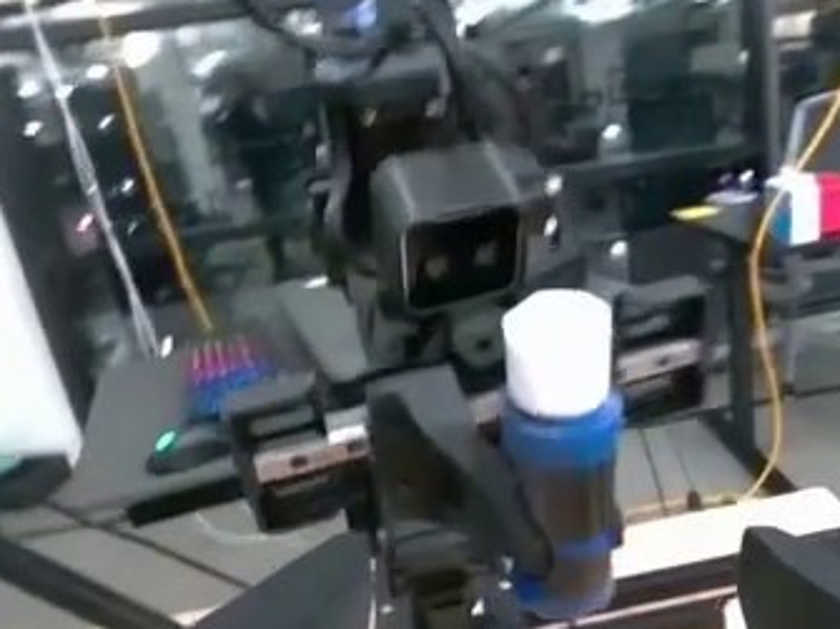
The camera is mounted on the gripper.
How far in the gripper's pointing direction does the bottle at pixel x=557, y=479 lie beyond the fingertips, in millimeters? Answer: 113 millimeters
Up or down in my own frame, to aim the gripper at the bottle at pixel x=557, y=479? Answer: down
